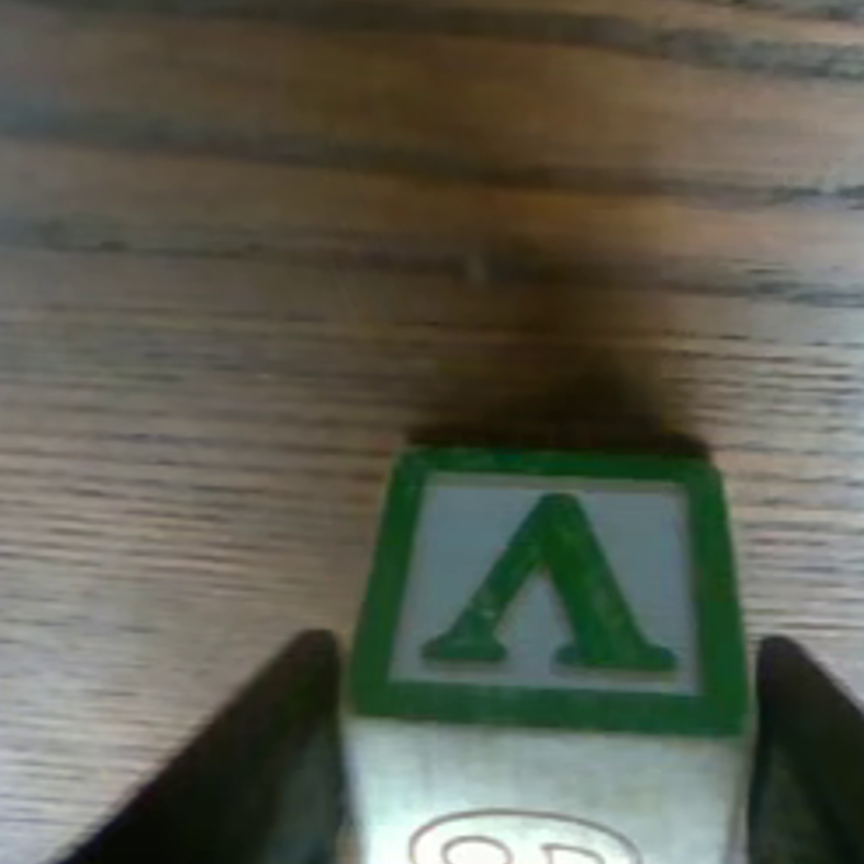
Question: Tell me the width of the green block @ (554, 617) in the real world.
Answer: It's about 1.1 inches across.

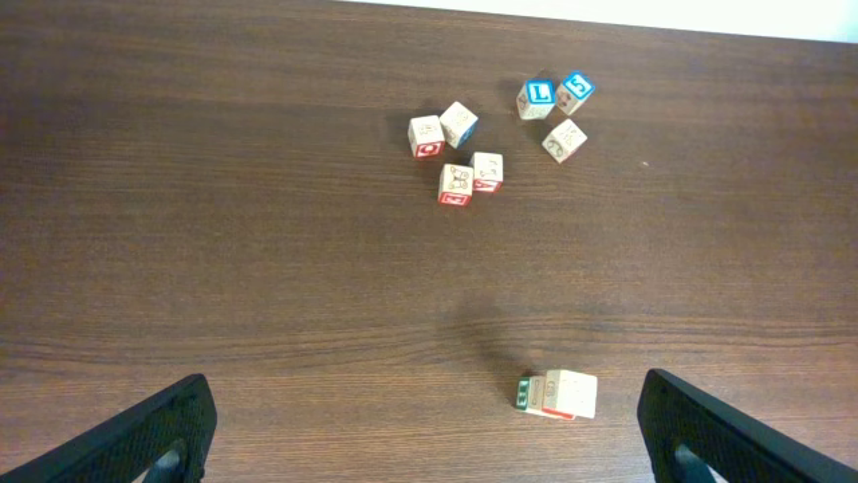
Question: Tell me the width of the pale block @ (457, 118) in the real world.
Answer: It's about 1.5 inches across.

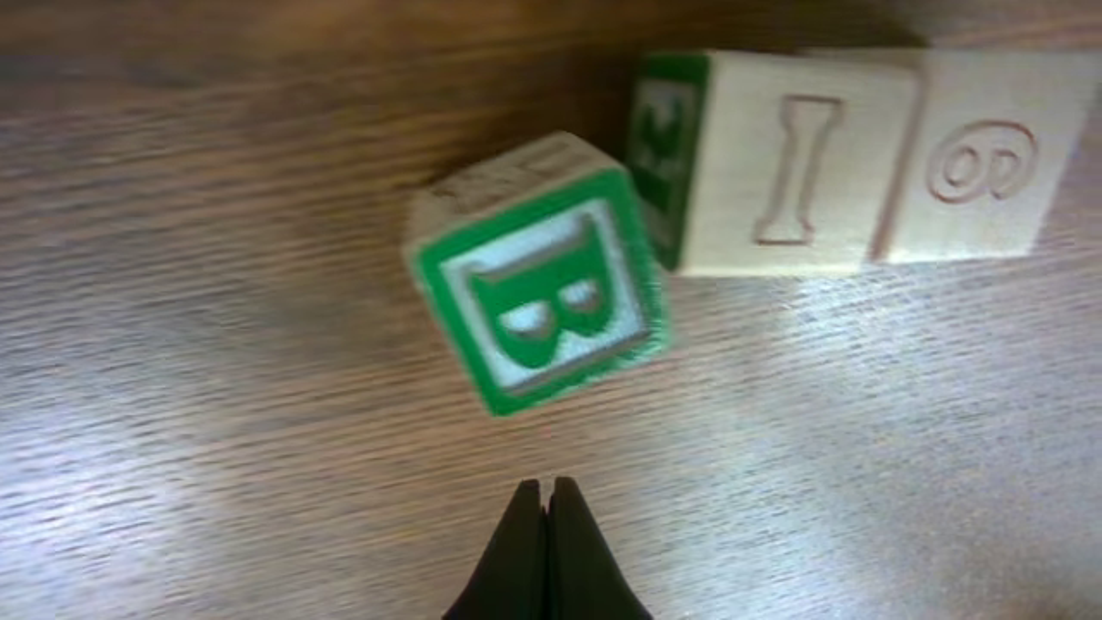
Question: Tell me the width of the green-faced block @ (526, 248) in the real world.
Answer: It's about 1.2 inches across.

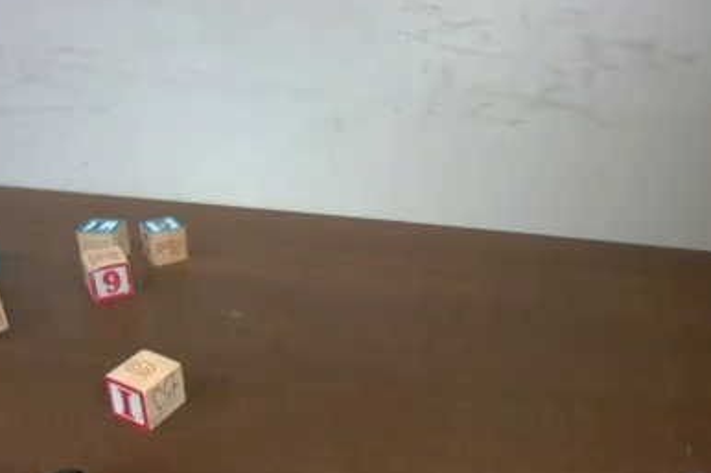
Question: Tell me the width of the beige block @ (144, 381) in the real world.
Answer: It's about 1.8 inches across.

